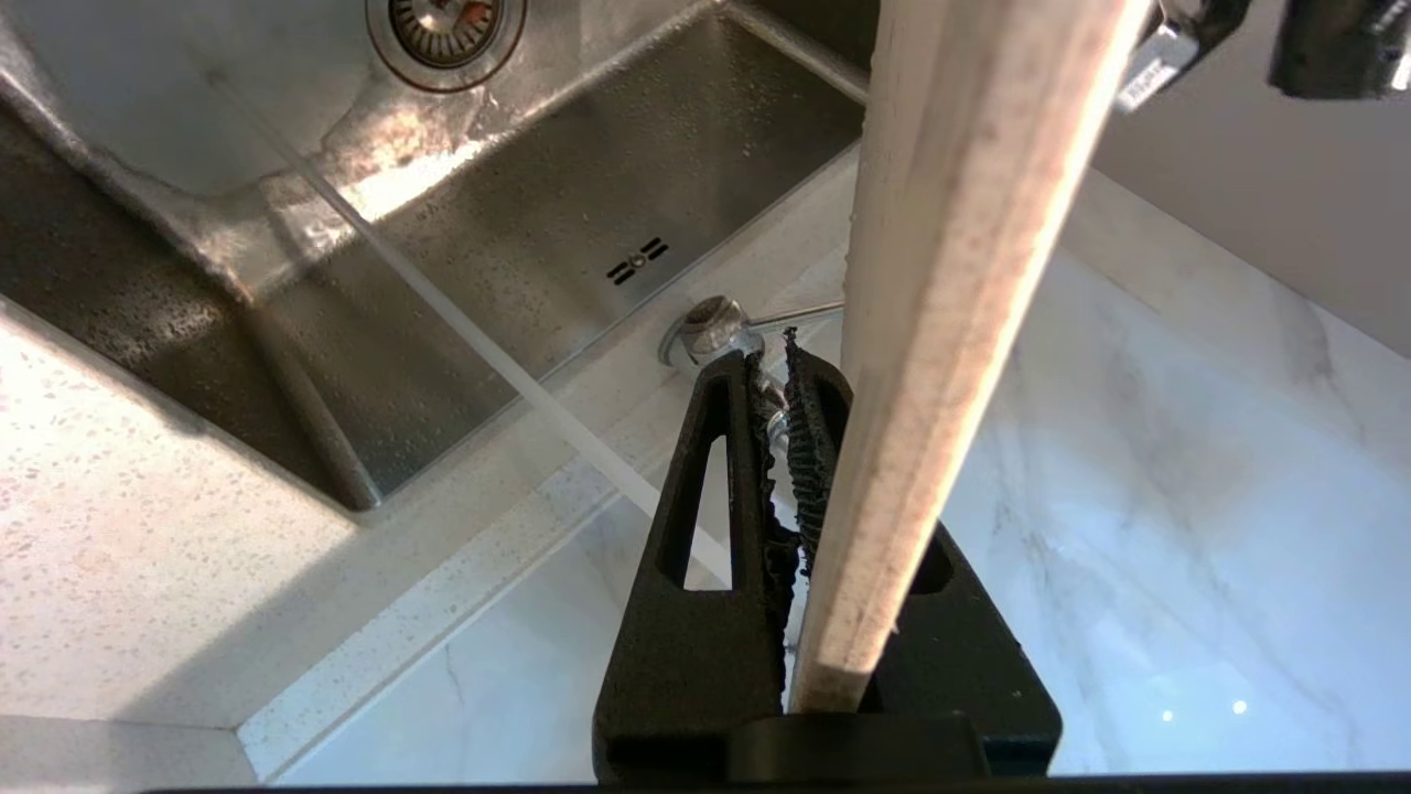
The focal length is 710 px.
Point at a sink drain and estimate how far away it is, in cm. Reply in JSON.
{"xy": [443, 40], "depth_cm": 48.7}
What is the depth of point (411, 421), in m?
0.47
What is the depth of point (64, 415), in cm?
25.5
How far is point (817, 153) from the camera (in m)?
0.56
